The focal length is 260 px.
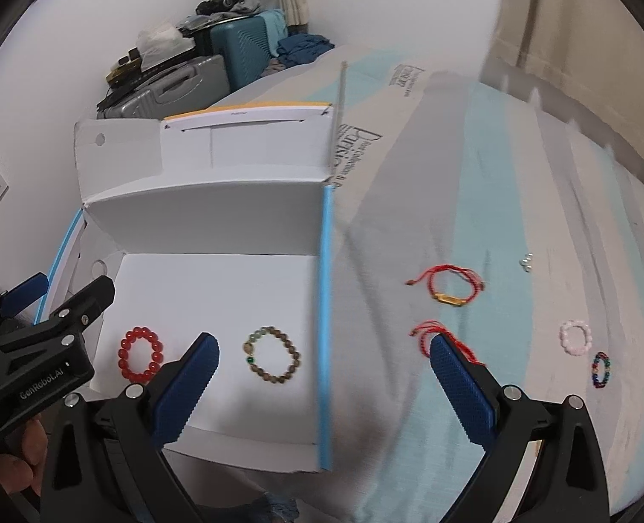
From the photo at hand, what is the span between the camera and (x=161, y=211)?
0.867ft

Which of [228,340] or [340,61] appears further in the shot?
[340,61]

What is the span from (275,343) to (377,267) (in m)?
0.152

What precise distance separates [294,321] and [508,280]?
0.299m

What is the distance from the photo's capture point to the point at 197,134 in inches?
16.37

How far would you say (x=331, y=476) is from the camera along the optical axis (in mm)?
194

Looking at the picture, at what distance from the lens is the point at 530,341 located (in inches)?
9.93

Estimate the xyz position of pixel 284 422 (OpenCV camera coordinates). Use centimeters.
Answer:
(-3.8, 16.1, 22.6)

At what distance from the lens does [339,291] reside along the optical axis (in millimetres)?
306

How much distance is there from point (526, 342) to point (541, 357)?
0.035 meters

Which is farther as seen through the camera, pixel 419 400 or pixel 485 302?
pixel 485 302

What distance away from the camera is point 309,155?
43.6 cm

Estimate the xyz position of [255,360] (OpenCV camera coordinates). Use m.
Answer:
(-0.072, 0.105, 0.261)

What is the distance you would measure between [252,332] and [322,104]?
384 millimetres

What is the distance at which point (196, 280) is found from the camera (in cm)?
31.4

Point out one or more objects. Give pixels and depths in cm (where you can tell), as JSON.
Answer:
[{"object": "pink bead bracelet", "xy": [576, 337]}, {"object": "brown bead bracelet", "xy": [272, 355]}, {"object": "multicoloured bead bracelet", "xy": [602, 370]}, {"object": "gold bar", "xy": [446, 285], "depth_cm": 30.2}, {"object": "bedspread", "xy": [469, 441]}]

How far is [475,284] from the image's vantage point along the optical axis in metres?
0.297
